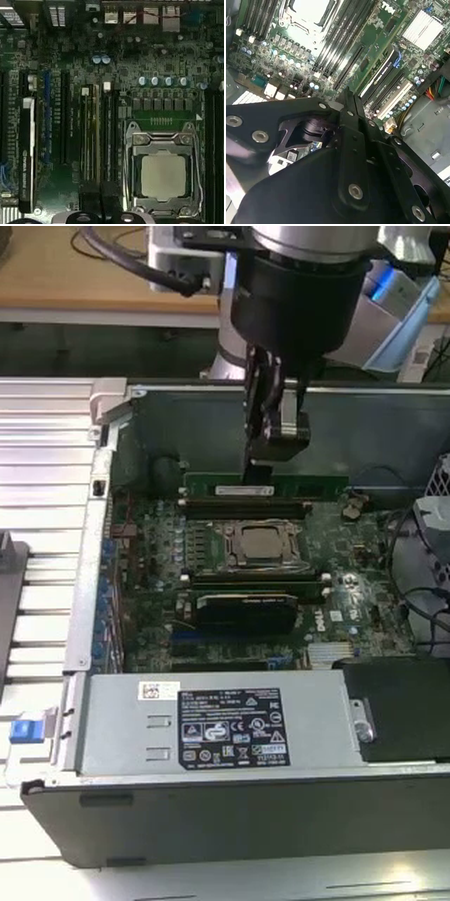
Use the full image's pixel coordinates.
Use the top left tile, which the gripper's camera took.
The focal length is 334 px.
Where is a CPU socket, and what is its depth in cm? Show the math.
Location: (163, 174)
Edge pixels: (163, 131), (163, 215)
Size in the image = 215 - 131 = 84 px
Real size ≈ 8.2 cm
Depth = focal length * real size / size in the image = 334 * 8.2 / 84 = 32.6 cm
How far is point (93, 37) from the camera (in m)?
0.335
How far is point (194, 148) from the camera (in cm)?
32.8
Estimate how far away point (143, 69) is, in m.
0.334
